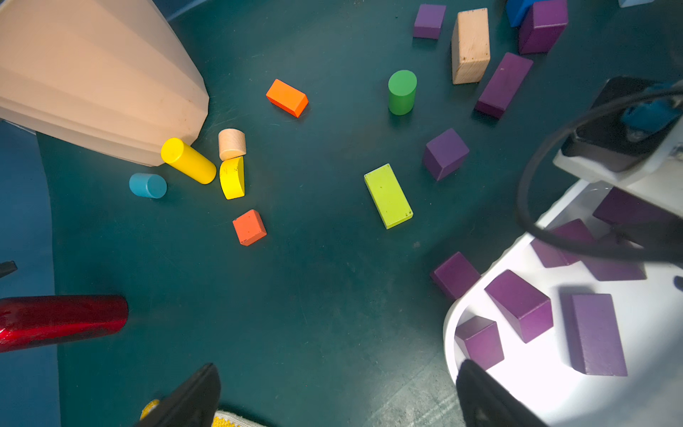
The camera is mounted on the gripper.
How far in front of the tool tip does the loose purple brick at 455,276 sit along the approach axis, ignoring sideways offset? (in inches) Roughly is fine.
About 4 inches
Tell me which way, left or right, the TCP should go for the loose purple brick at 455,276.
Right
